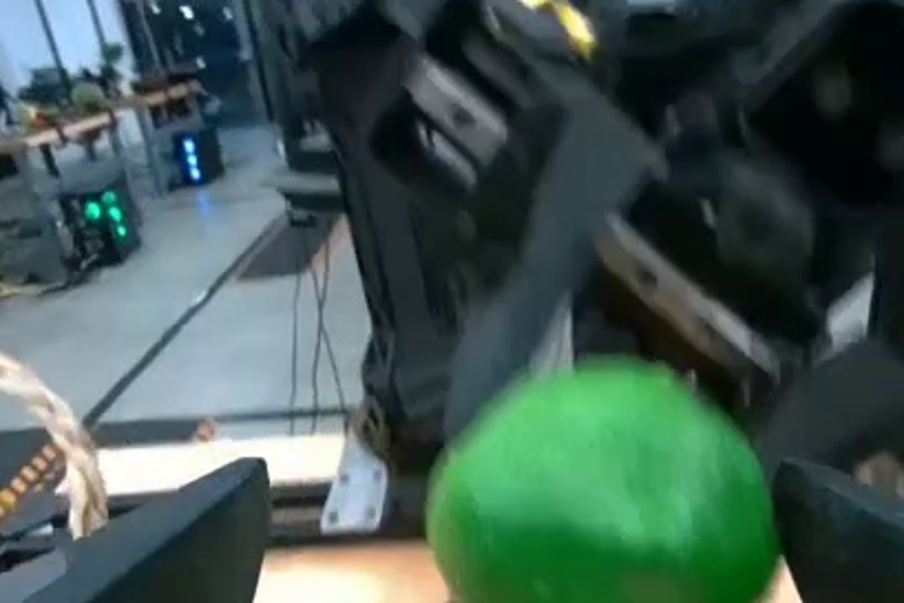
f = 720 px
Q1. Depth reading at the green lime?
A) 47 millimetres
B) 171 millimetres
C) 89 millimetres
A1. C)

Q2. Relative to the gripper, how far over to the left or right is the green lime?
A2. Right: 10 millimetres

